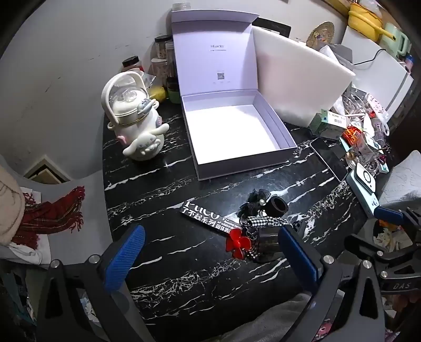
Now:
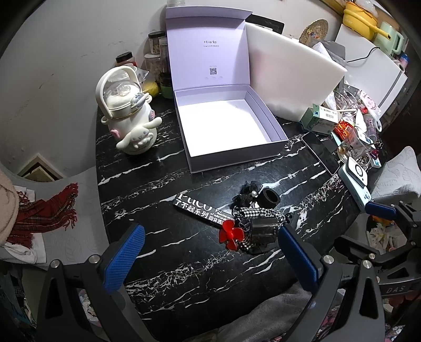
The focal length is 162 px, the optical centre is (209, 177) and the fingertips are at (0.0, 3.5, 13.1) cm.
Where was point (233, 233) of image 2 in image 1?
[239, 242]
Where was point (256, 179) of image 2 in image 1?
[264, 186]
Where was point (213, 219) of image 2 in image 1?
[220, 228]
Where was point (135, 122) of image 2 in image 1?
[142, 129]
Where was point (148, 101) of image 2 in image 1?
[155, 107]
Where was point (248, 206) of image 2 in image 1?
[255, 215]
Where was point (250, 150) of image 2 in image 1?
[258, 157]
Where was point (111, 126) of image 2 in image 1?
[117, 132]
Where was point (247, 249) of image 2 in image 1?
[254, 258]
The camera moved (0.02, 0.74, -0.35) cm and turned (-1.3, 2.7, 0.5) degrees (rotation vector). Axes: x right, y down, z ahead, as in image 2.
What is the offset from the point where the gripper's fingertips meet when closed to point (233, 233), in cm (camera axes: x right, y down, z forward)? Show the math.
Match in image 1: (239, 242)
Lens distortion: small
Corrected for the turn = (239, 242) rotated by (1.3, -2.7, -0.5) degrees = (231, 237)
Parallax in y = 237 − 233 = 4 px, too small to triangulate
Estimated depth ≈ 25.9 cm
Right of the camera ≈ 3.9 cm
Down from the camera ≈ 9.3 cm
Offset = (right, down, depth) − fingertips = (3.9, 9.3, 25.9) − (0.0, 3.5, 13.1) = (3.9, 5.8, 12.8) cm
Between the fingers? no
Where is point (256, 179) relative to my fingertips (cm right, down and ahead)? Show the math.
Match in image 1: (264, 186)
Lens distortion: small
Corrected for the turn = (264, 186) rotated by (1.3, -2.7, -0.5) degrees = (256, 182)
Parallax in y = 182 − 179 = 3 px, too small to triangulate
Estimated depth ≈ 34.3 cm
Right of the camera ≈ 10.1 cm
Down from the camera ≈ 0.2 cm
Offset = (right, down, depth) − fingertips = (10.1, 0.2, 34.3) − (0.0, 3.5, 13.1) = (10.1, -3.3, 21.2) cm
Between the fingers? no
